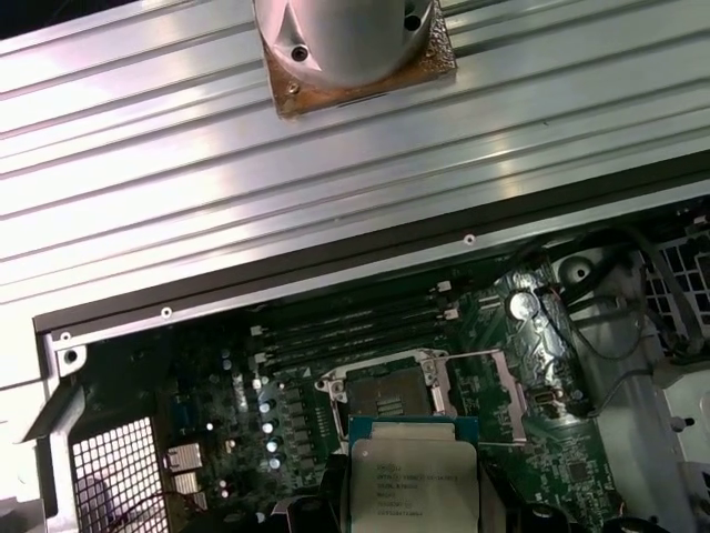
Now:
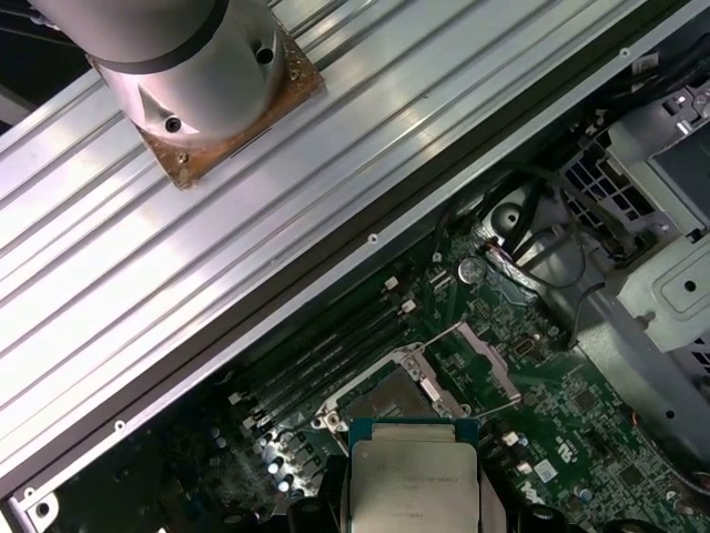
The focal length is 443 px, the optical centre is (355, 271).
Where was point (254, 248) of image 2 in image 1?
[326, 200]
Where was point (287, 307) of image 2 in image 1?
[363, 269]
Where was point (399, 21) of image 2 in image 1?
[552, 40]
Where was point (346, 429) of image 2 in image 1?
[345, 401]
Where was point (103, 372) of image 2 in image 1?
[143, 256]
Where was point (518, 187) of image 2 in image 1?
[600, 246]
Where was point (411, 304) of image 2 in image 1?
[454, 313]
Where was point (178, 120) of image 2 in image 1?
[305, 51]
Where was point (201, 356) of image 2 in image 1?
[264, 281]
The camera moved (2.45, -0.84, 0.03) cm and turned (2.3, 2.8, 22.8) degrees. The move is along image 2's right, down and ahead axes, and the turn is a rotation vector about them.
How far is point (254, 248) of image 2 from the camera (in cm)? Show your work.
Same point in image 1: (326, 200)
Lens distortion: small
Corrected for the turn = (326, 200) rotated by (-2.3, -2.8, -22.8) degrees = (283, 238)
Parallax in x = 283 - 254 = 29 px
Pixels from centre = 283 - 355 = -72 px
Depth = (focal length * move right - pixels from centre * move ahead) / parallax = (443 * 2.45 - (-72) * 0.03) / 29 = (1085.35 - (-2.16)) / 29 = 1087.51 / 29 = 37.5 cm
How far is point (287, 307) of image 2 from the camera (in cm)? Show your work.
Same point in image 1: (363, 269)
Lens distortion: small
Corrected for the turn = (363, 269) rotated by (-2.3, -2.8, -22.8) degrees = (344, 288)
Parallax in x = 344 - 287 = 57 px
Pixels from centre = 344 - 355 = -11 px
Depth = (focal length * move right - pixels from centre * move ahead) / parallax = (443 * 2.45 - (-11) * 0.03) / 57 = (1085.35 - (-0.33)) / 57 = 1085.68 / 57 = 19.0 cm
